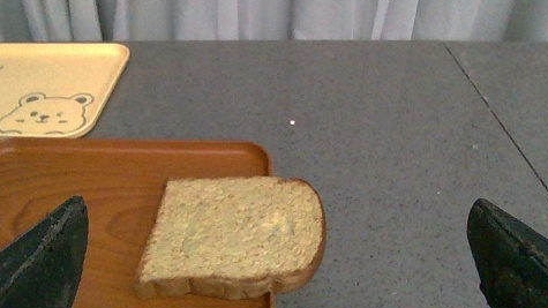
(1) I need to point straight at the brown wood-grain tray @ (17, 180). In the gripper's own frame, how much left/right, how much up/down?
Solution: 23.2 centimetres left, 22.3 centimetres down
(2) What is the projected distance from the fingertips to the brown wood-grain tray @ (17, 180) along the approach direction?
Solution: 28.4 centimetres
